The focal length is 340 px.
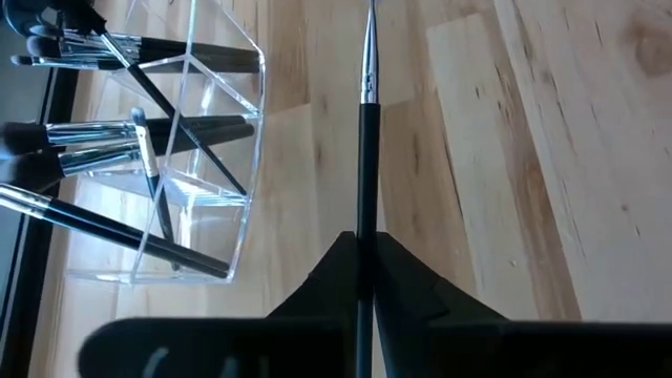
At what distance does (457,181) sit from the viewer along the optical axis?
195mm

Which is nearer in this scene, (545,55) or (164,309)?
(545,55)

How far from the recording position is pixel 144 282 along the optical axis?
10.31 inches

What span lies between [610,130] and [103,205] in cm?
37.7

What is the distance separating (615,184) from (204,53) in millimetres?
260

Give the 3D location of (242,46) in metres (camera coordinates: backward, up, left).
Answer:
(-0.289, 0.124, 0.082)

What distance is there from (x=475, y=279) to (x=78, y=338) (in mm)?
306

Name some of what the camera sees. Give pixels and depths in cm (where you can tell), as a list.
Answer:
- clear plastic holder [180,158]
- thin brush [366,158]: 9.9 cm

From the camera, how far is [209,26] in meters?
0.312

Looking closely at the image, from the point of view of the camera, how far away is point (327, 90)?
24.5cm

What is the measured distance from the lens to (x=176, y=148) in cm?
21.8

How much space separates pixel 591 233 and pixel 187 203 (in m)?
0.262

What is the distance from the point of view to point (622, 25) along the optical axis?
18.4 cm

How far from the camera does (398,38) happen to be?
0.234 m

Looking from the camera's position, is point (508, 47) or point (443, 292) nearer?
point (443, 292)

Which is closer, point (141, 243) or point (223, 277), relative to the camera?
point (141, 243)

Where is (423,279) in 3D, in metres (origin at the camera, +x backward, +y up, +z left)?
(-0.074, -0.019, -0.019)

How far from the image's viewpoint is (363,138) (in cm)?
9.9
